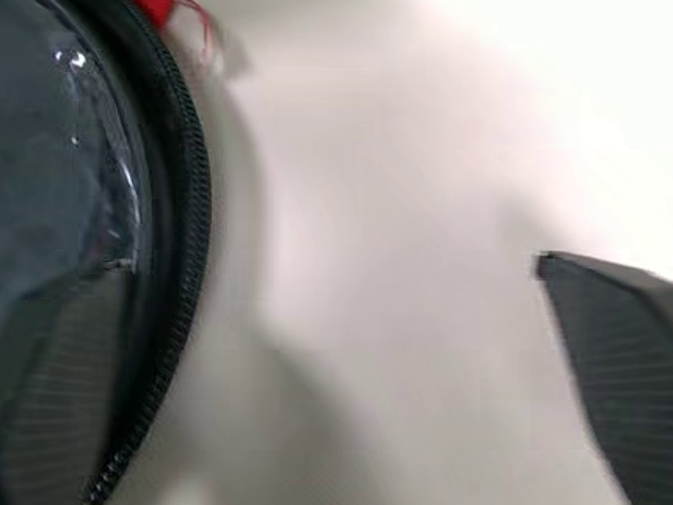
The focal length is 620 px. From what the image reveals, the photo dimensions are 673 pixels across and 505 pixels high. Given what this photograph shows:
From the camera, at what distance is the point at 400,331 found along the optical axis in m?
0.124

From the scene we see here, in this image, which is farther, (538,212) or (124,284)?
(538,212)

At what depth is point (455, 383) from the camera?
0.121 m

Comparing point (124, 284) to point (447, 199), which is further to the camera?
point (447, 199)

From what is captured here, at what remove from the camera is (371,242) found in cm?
13.1

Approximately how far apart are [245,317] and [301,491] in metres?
0.034

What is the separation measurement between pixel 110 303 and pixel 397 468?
2.33 inches

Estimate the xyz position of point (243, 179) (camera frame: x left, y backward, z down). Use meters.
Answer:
(0.021, -0.135, -0.016)

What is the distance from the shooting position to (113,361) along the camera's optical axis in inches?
3.59

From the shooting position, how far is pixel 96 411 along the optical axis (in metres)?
0.083

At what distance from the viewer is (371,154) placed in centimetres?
14.0

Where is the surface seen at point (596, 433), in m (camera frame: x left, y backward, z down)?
(-0.036, -0.092, 0.025)

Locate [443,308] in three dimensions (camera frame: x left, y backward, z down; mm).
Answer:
(-21, -127, 11)

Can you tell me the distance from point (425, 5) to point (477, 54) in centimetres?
1.9

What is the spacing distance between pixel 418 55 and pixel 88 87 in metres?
0.078

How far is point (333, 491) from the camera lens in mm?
112

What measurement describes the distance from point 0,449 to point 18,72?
9.1 centimetres

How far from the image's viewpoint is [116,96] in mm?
119

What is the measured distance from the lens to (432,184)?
13.8 centimetres
